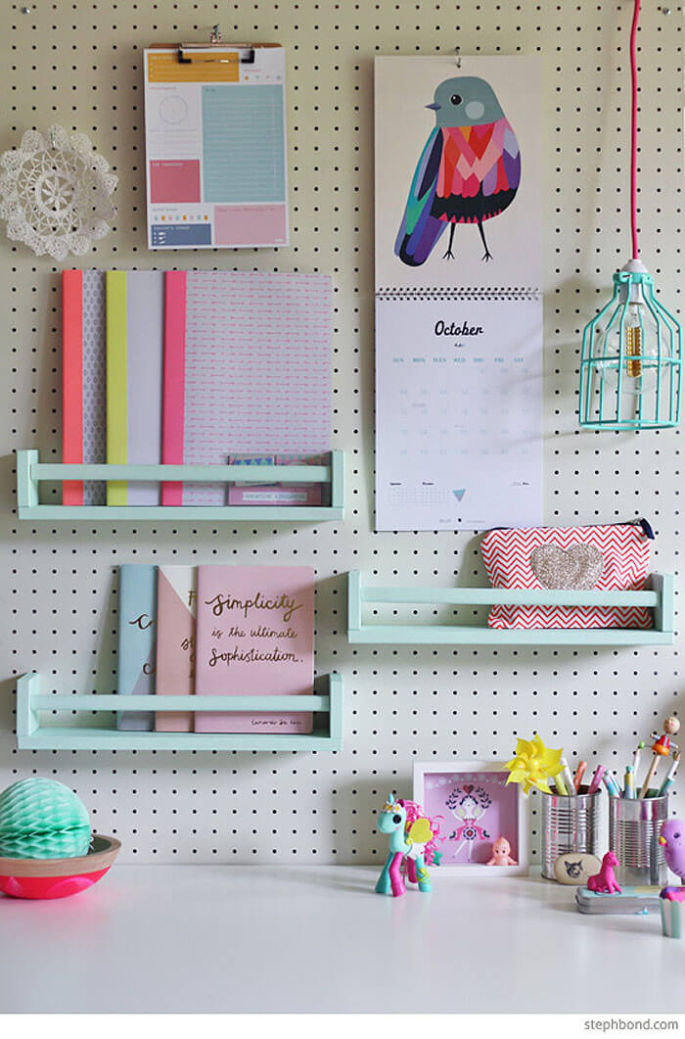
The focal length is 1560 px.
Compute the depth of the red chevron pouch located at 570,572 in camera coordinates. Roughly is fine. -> Around 191 centimetres.
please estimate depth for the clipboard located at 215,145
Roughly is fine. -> It's about 191 centimetres away.
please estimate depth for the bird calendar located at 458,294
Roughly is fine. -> It's 193 centimetres away.
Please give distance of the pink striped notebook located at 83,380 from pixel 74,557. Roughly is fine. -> Close to 22 centimetres.
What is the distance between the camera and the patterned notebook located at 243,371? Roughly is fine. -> About 193 centimetres.
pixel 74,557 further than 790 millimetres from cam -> yes
